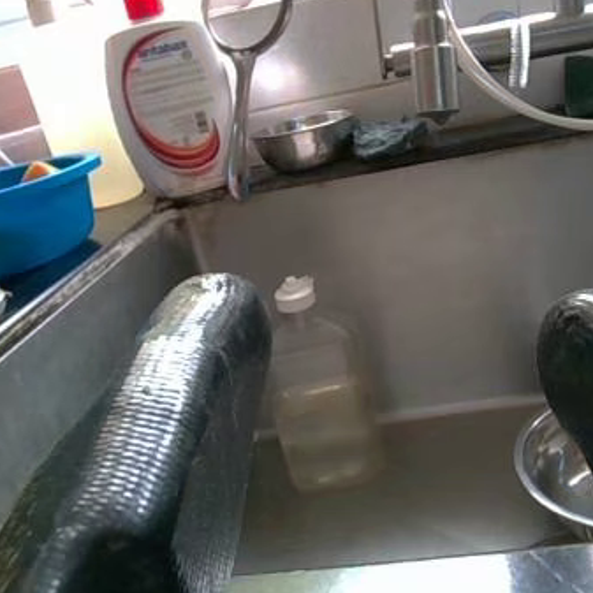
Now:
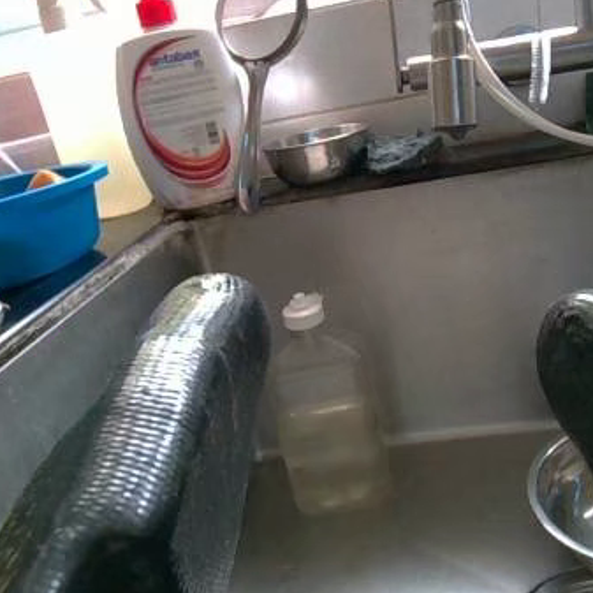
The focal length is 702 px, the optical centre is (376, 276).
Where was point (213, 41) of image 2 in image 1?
[200, 32]
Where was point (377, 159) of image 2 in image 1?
[363, 144]
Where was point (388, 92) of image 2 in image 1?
[372, 79]
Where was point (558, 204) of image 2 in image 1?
[540, 186]
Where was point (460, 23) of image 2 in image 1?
[441, 12]
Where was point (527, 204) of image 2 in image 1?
[509, 186]
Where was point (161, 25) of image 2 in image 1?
[148, 17]
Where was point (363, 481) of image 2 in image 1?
[356, 457]
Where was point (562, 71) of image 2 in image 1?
[541, 55]
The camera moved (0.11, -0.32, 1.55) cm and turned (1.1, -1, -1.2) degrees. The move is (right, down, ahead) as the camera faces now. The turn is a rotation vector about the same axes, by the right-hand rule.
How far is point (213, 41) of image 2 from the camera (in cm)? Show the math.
Same point in image 1: (200, 32)
Lens distortion: small
Without the rotation = (200, 32) rotated by (-1.1, 1, 1.2) degrees = (219, 45)
Parallax in x = 219 - 213 = 6 px, too small to triangulate
Depth by eye ≈ 52.2 cm
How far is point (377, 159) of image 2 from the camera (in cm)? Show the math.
Same point in image 1: (363, 144)
Lens distortion: small
Without the rotation = (363, 144) rotated by (-1.1, 1, 1.2) degrees = (378, 158)
Parallax in x = 378 - 377 = 1 px, too small to triangulate
Depth by eye ≈ 52.1 cm
